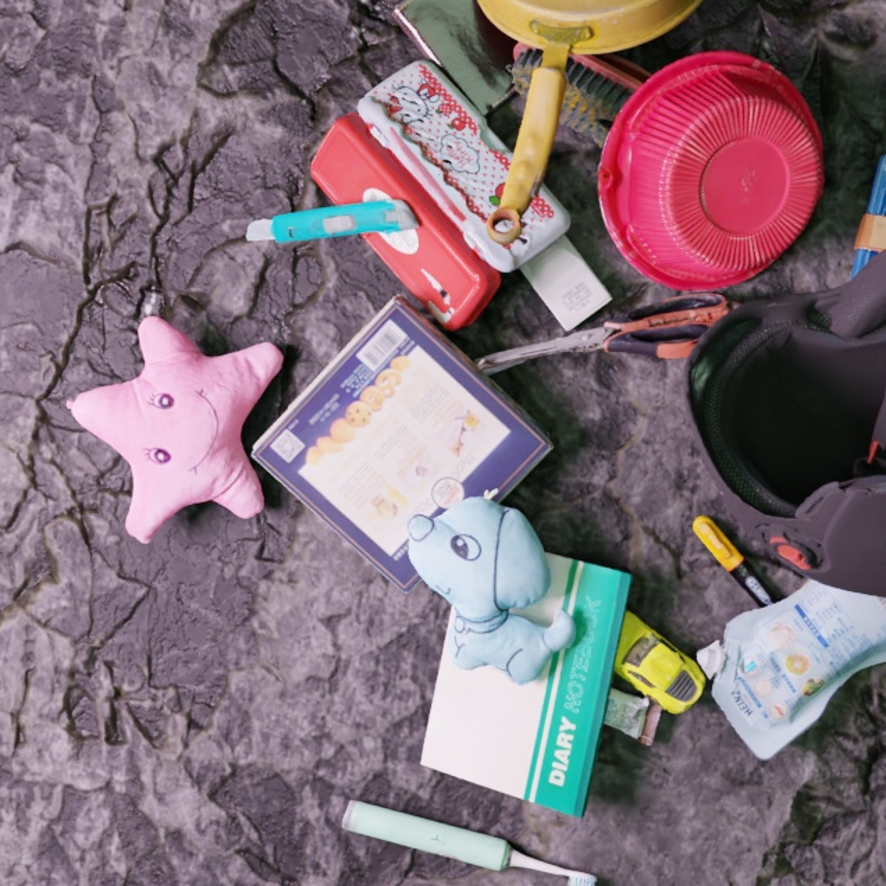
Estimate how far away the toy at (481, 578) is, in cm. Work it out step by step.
Edge pixels: (454, 504), (532, 681)
True size across the view ~ 15.9 cm
Apparent size = sqrt((532 - 454)**2 + (681 - 504)**2) = 193 px
Focal length ~ 1280 px
Depth = focal length * true size / apparent size = 1280 * 15.9 / 193 = 105.5 cm
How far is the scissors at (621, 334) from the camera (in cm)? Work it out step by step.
Edge pixels: (486, 373), (727, 299)
True size across the view ~ 20.5 cm
Apparent size = sqrt((727 - 486)**2 + (373 - 299)**2) = 252 px
Depth = focal length * true size / apparent size = 1280 * 20.5 / 252 = 104.1 cm
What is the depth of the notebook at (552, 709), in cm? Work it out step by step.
Edge pixels: (552, 553), (503, 794)
True size across the view ~ 20.8 cm
Apparent size = sqrt((552 - 503)**2 + (794 - 553)**2) = 246 px
Depth = focal length * true size / apparent size = 1280 * 20.8 / 246 = 108.2 cm
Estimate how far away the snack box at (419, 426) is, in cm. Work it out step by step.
Edge pixels: (471, 359), (320, 518)
True size across the view ~ 18.4 cm
Apparent size = sqrt((471 - 320)**2 + (518 - 359)**2) = 219 px
Depth = focal length * true size / apparent size = 1280 * 18.4 / 219 = 107.5 cm
